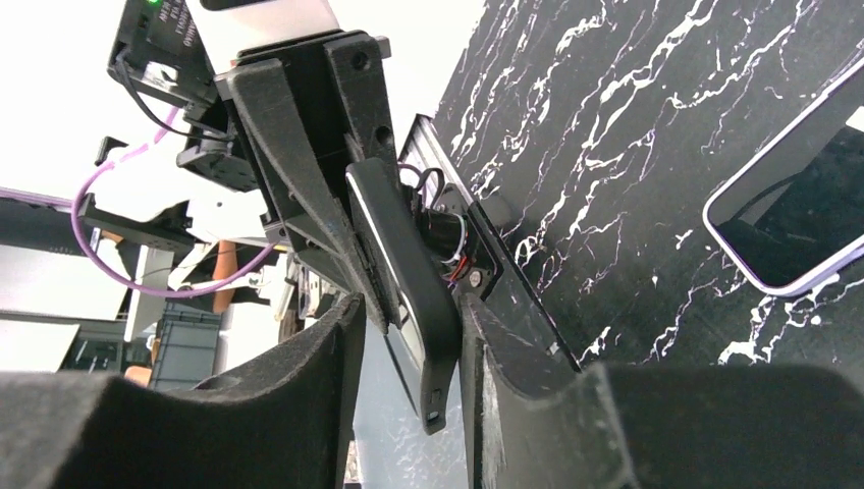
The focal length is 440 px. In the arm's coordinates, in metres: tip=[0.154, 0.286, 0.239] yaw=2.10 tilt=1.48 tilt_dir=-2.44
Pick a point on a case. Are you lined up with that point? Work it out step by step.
Case: pixel (433, 306)
Spot straight below the gripper: (409, 301)
Gap right in the picture ≈ 0.011 m
Gap up in the picture ≈ -0.005 m
Picture right, in the arm's axes = (cos(yaw), sin(yaw)) = (cos(2.10), sin(2.10)) = (-0.505, 0.863)
Picture up, in the arm's axes = (-sin(yaw), cos(yaw)) = (-0.863, -0.505)
Move = gap right · picture right + gap up · picture up = 0.011 · (-0.505, 0.863) + (-0.005) · (-0.863, -0.505) = (-0.001, 0.012) m
New position = tip + move = (0.154, 0.286) + (-0.001, 0.012) = (0.153, 0.298) m
Length of the move = √((-0.001)² + 0.012²) = 0.012 m
Lined up (within 0.02 m)? 0.012 < 0.02, so yes
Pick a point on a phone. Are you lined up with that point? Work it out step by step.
Phone: pixel (800, 199)
Spot straight below the gripper: (409, 301)
Gap right in the picture ≈ 0.048 m
Gap up in the picture ≈ 0.078 m
Picture right, in the arm's axes = (cos(yaw), sin(yaw)) = (cos(2.10), sin(2.10)) = (-0.505, 0.863)
Picture up, in the arm's axes = (-sin(yaw), cos(yaw)) = (-0.863, -0.505)
Move = gap right · picture right + gap up · picture up = 0.048 · (-0.505, 0.863) + 0.078 · (-0.863, -0.505) = (-0.092, 0.002) m
New position = tip + move = (0.154, 0.286) + (-0.092, 0.002) = (0.062, 0.288) m
Length of the move = √((-0.092)² + 0.002²) = 0.092 m
Lined up (within 0.02 m)? 0.092 ≥ 0.02, so no
